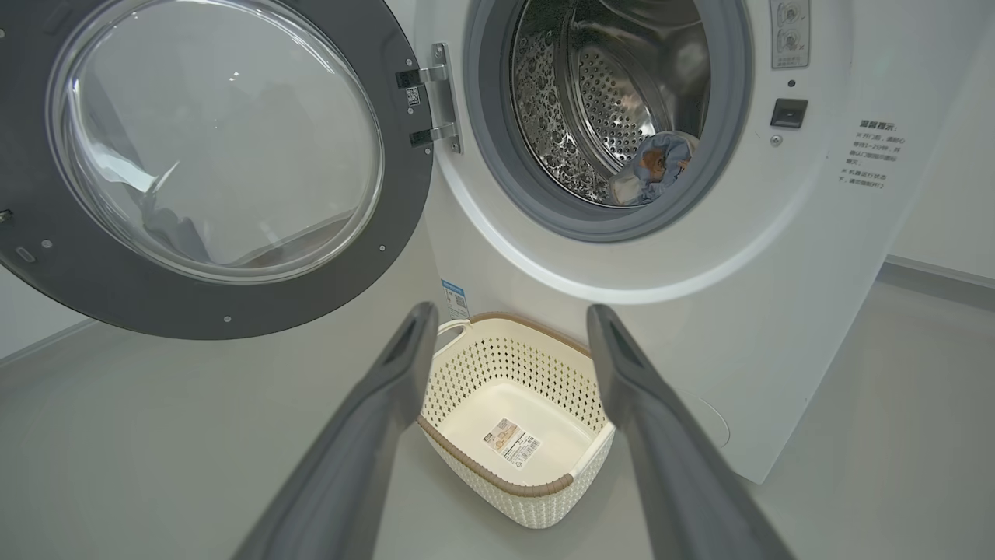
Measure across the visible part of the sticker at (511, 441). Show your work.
True size ≈ 7.2 cm
Endpoints: (494, 428), (530, 456)
Size in the image = √((530 − 494)² + (456 − 428)²) = 46 px
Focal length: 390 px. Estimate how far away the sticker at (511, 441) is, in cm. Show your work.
Distance from the camera = focal length × true size / size in the image = 390 × 7.2 / 46 = 61.0 cm
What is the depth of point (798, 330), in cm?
36.4
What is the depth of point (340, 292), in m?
0.498
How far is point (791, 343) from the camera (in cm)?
37.3
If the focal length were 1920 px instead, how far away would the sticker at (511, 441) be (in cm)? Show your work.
Distance from the camera = focal length × true size / size in the image = 1920 × 7.2 / 46 = 300.5 cm
